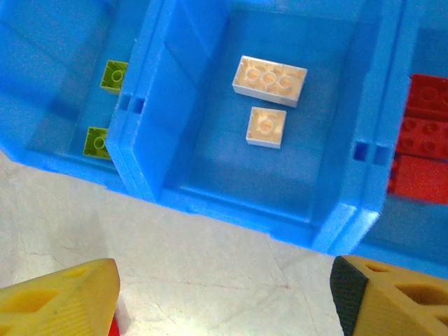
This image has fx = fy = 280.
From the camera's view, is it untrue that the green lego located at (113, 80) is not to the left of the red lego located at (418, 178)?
Yes.

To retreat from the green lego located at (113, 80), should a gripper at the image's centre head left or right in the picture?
Right.

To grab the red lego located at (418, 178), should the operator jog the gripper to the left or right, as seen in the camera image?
Right.

